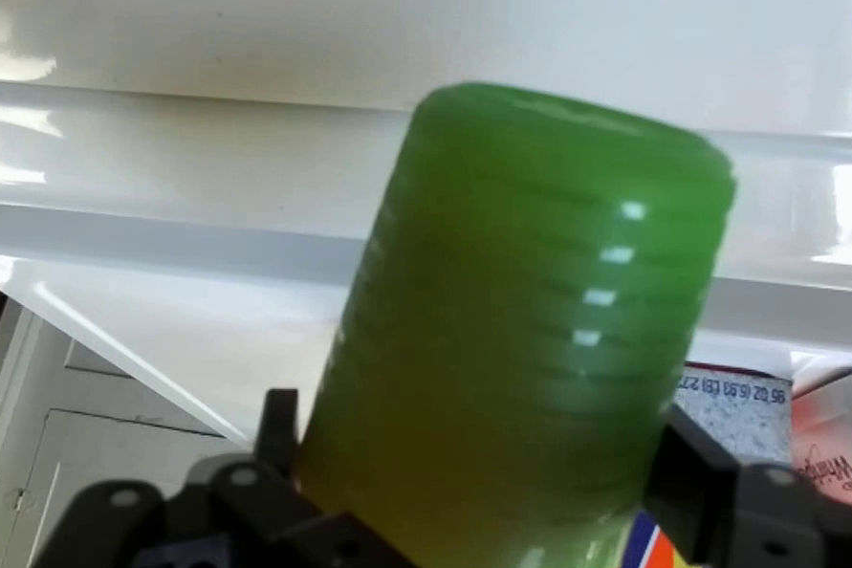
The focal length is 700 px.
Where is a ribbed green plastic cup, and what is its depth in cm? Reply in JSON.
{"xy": [529, 295], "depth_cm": 11.9}
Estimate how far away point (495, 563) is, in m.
0.13
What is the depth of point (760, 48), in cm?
16.7
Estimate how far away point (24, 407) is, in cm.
144.1
